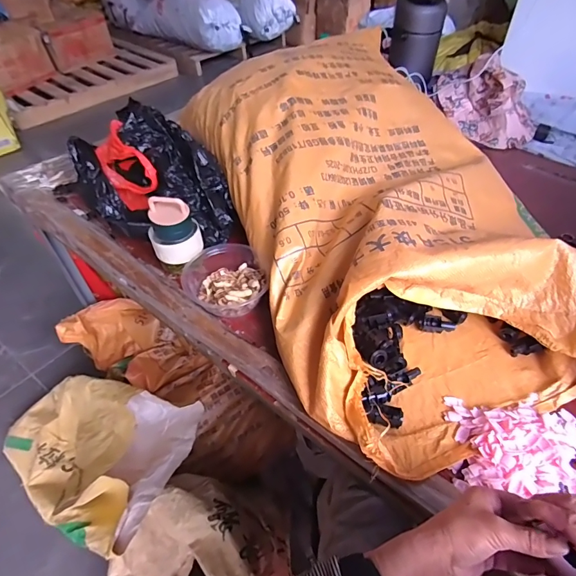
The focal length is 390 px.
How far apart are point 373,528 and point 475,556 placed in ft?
0.724

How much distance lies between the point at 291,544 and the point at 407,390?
63.1 cm

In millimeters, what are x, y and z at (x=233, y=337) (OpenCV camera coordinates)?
(-77, 73, 574)

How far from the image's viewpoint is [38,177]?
2.840ft

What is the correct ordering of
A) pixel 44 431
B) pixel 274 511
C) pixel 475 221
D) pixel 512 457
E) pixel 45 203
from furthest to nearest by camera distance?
pixel 44 431 > pixel 274 511 > pixel 45 203 > pixel 475 221 > pixel 512 457

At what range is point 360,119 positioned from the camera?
717mm

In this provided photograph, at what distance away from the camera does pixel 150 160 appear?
68.1 cm

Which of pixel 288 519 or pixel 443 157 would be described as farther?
pixel 288 519

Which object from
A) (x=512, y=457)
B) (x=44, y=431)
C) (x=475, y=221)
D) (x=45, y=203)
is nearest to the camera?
(x=512, y=457)

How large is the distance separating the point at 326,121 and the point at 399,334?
39.6 cm

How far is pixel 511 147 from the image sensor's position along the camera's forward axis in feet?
3.106

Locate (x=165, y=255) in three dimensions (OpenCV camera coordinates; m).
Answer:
(-0.198, -0.053, 0.662)

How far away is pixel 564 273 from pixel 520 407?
194mm

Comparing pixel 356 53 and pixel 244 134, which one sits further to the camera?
pixel 356 53

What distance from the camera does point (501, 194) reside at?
27.22 inches

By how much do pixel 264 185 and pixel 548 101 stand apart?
0.916 m

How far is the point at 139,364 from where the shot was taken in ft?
3.364

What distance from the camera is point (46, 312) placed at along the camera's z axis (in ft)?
5.050

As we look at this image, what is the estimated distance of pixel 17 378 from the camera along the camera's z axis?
4.445ft

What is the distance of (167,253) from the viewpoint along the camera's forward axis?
0.663 m

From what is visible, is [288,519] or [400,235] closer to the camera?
[400,235]

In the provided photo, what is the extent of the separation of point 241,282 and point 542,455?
0.477 meters

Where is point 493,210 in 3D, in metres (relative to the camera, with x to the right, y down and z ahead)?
(0.364, -0.137, 0.660)
